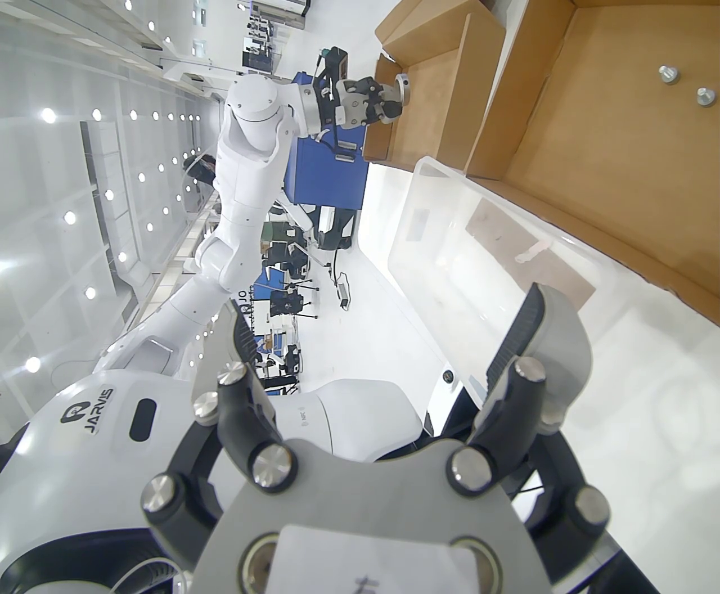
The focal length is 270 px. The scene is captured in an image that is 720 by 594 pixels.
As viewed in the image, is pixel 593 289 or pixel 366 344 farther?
pixel 366 344

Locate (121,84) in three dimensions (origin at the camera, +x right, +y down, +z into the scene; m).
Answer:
(-4.304, -3.439, 4.209)

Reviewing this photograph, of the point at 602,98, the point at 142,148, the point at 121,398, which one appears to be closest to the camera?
the point at 602,98

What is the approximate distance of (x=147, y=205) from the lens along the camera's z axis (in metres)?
5.211

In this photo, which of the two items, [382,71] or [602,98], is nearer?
[602,98]

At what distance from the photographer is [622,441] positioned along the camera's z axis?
0.249 metres

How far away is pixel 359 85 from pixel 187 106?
7820 millimetres

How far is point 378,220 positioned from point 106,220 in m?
5.704

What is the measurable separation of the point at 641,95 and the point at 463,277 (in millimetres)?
289

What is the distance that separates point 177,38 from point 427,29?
24.742 ft

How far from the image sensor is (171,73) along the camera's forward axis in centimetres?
523.1

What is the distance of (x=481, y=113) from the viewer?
0.398 metres

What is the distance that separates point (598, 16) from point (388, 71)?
17.64 inches

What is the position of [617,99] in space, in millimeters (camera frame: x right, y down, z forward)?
(242, -178, 247)

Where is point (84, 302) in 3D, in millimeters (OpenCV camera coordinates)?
(-4274, 294, 3711)

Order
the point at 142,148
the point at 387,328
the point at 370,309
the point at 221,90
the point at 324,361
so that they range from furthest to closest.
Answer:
the point at 221,90, the point at 142,148, the point at 324,361, the point at 370,309, the point at 387,328

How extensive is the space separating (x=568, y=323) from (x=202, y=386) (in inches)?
4.44

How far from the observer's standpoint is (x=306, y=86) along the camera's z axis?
0.428 metres

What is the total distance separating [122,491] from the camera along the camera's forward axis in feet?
0.850

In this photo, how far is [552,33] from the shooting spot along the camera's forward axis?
277 millimetres

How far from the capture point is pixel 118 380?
1.179ft

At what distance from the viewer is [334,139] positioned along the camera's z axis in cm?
133.5

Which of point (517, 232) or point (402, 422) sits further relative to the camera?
point (402, 422)
